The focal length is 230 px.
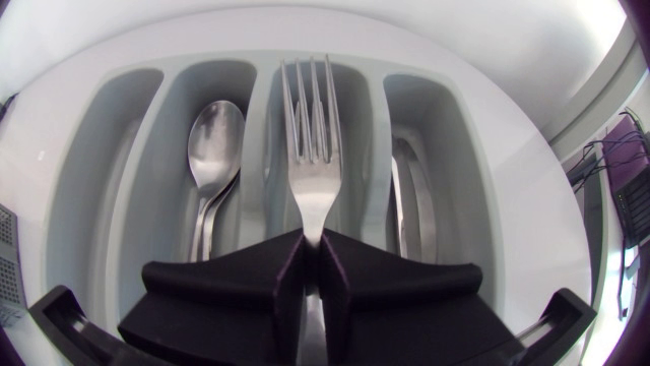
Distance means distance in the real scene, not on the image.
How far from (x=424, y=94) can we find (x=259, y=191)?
0.12 metres

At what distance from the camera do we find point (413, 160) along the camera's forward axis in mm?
166

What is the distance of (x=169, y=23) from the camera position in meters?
0.26

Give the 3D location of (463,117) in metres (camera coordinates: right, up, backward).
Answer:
(0.095, 0.035, -0.124)

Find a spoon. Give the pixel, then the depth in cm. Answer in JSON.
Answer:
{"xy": [216, 132], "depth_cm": 13.7}

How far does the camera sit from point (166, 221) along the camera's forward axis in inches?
4.65

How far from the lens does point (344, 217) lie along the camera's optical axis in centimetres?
13.9

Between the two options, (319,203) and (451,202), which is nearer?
(319,203)

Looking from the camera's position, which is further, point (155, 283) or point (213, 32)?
point (213, 32)

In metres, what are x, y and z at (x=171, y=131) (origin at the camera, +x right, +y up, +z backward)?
(-0.090, 0.025, -0.123)

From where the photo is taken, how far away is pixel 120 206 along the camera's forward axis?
82 millimetres

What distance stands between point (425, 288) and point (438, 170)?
0.13 m

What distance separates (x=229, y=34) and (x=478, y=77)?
1.134 feet

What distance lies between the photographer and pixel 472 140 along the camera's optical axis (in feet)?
0.38

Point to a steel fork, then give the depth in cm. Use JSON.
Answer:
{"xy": [304, 153], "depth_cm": 9.4}

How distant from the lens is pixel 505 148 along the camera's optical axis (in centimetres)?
19.5

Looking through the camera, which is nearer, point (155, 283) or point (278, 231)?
point (155, 283)

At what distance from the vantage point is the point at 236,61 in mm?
125

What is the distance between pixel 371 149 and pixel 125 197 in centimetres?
12.8
